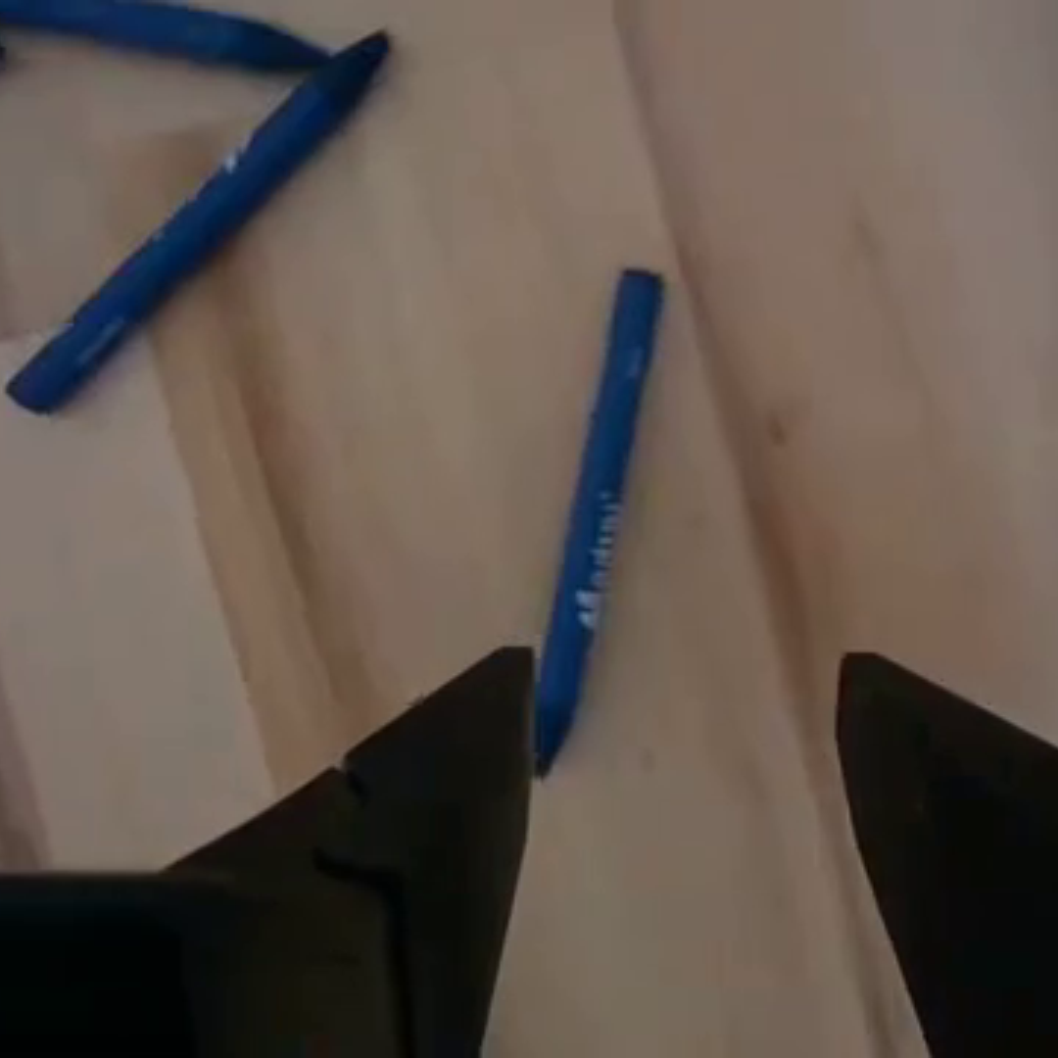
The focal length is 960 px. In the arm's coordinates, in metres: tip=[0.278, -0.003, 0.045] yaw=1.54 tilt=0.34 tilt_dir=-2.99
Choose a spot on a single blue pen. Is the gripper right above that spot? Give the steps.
Single blue pen: pixel (589, 521)
Going straight down, the gripper lands at: (698, 641)
Gap right in the image ≈ -0.018 m
Gap up in the image ≈ 0.021 m
Image right, in the arm's axes = (cos(yaw), sin(yaw)) = (cos(1.54), sin(1.54)) = (0.031, 1.000)
Image up, in the arm's axes = (-sin(yaw), cos(yaw)) = (-1.000, 0.031)
Move = gap right × image right + gap up × image up = -0.018 × (0.031, 1.000) + 0.021 × (-1.000, 0.031) = (-0.022, -0.017) m
Goal = tip + move = (0.278, -0.003) + (-0.022, -0.017) = (0.256, -0.020) m
Distance to move = √((-0.022)² + (-0.017)²) = 0.028 m
Lined up (within 0.02 m)? 0.028 ≥ 0.02, so no
